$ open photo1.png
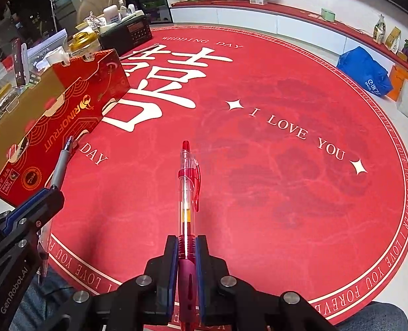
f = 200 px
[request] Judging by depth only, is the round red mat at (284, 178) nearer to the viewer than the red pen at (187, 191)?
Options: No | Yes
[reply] No
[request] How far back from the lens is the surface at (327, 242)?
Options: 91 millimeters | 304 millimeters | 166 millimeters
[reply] 166 millimeters
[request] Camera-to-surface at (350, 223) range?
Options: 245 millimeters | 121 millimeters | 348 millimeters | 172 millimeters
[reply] 172 millimeters
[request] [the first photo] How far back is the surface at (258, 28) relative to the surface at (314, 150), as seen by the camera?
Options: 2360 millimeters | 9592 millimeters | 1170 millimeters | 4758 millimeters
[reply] 1170 millimeters
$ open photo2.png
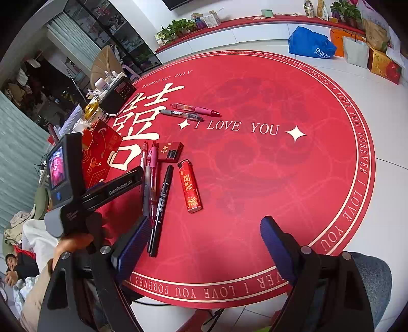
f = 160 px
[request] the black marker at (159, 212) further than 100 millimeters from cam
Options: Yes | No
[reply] Yes
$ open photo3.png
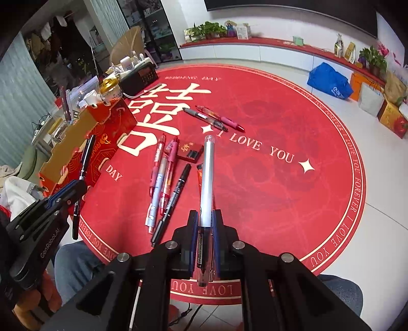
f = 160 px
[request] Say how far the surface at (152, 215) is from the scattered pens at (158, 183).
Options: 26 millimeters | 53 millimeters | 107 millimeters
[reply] 53 millimeters
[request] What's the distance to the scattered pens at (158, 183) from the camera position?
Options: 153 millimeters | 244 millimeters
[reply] 244 millimeters
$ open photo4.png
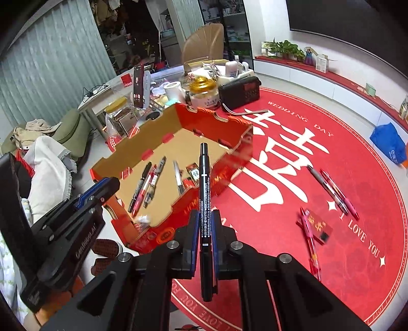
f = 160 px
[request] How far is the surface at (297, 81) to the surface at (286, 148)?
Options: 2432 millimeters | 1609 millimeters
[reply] 1609 millimeters
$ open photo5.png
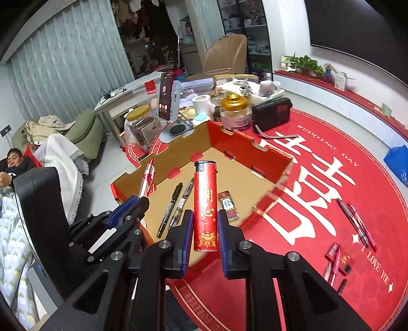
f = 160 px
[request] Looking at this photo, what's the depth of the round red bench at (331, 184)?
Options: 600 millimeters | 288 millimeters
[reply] 288 millimeters
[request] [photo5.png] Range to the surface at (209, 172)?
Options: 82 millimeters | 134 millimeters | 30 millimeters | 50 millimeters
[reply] 134 millimeters
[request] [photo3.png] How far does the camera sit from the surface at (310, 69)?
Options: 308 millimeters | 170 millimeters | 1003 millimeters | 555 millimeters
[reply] 1003 millimeters
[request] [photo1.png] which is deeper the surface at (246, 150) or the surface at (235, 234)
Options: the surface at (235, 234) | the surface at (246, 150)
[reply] the surface at (246, 150)
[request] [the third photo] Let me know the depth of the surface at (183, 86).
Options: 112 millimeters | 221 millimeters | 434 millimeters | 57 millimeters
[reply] 434 millimeters
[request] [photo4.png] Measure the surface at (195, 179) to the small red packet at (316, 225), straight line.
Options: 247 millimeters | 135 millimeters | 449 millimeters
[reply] 247 millimeters
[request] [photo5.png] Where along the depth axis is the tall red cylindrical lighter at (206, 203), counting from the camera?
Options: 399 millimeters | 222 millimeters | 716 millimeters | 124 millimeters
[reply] 124 millimeters
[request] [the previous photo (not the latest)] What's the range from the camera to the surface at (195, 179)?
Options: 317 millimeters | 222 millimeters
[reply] 317 millimeters
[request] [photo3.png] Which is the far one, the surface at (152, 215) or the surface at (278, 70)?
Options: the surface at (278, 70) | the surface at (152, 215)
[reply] the surface at (278, 70)
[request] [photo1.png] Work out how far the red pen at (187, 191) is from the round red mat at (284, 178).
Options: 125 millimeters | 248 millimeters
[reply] 125 millimeters
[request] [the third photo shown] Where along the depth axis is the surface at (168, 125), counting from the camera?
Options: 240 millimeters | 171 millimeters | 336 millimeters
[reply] 336 millimeters
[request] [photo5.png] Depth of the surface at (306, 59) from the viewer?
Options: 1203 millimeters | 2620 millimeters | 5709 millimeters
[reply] 1203 millimeters
